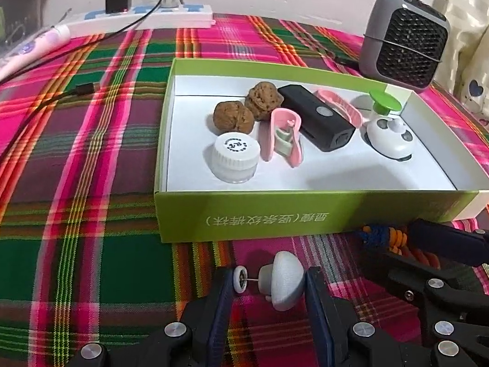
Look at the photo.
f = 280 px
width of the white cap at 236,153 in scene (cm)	3
